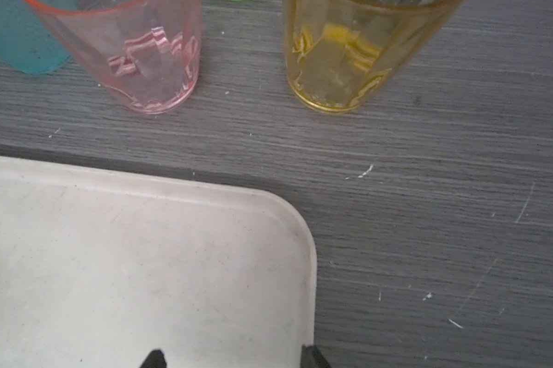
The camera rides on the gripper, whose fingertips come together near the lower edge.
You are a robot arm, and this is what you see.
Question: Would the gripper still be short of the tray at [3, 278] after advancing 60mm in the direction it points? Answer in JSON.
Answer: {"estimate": true}

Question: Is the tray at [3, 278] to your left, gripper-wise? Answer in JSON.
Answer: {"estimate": true}

